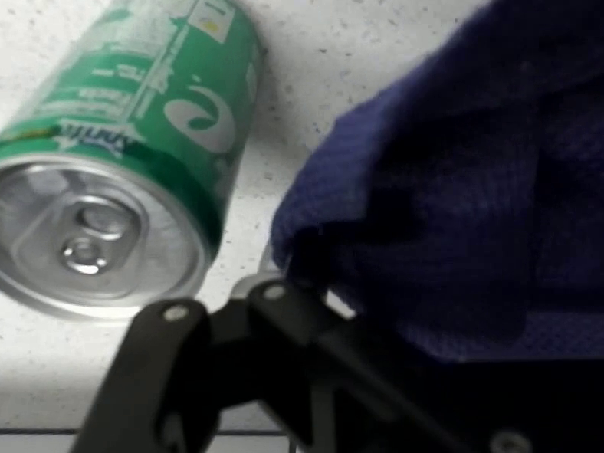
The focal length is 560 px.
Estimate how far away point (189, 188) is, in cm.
12.5
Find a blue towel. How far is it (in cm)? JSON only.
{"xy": [589, 147], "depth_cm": 15.4}
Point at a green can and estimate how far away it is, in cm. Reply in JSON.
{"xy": [123, 124], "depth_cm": 12.1}
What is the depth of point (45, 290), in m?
0.133
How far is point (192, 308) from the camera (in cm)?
10.9
